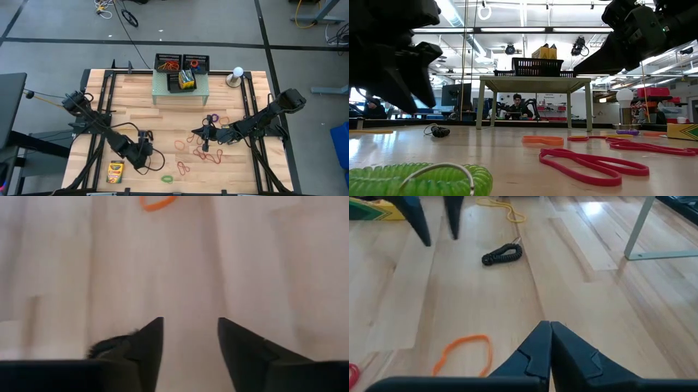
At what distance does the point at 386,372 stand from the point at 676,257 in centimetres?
44.2

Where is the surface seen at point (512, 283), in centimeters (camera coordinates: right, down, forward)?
(-1.4, -1.4, 31.4)

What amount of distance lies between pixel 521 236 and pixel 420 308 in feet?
0.69

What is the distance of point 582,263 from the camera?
1.172 ft

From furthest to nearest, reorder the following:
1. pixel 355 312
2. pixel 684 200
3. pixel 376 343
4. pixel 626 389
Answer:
pixel 684 200 > pixel 355 312 > pixel 376 343 > pixel 626 389

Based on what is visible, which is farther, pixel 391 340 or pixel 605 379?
pixel 391 340

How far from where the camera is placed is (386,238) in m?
0.38

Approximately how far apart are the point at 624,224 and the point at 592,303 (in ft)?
0.85

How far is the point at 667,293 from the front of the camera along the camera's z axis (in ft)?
1.04

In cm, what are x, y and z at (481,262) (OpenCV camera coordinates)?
(-6.2, -4.6, 34.5)

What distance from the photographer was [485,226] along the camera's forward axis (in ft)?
1.41

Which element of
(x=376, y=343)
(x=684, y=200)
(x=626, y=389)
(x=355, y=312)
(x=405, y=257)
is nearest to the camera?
(x=626, y=389)

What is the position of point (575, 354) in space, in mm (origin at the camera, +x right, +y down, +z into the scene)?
(16, 19, 72)

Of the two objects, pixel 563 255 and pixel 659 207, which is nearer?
pixel 563 255

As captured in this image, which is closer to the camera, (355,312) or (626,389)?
(626,389)

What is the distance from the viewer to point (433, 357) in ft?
0.75

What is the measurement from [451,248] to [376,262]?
0.342 ft

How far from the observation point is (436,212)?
18.09 inches

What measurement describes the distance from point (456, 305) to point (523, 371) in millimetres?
232

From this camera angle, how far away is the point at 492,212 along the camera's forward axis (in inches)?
18.68

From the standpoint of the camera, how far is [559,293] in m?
0.30

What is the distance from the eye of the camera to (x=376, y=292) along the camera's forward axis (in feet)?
0.96

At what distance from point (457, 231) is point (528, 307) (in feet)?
0.44
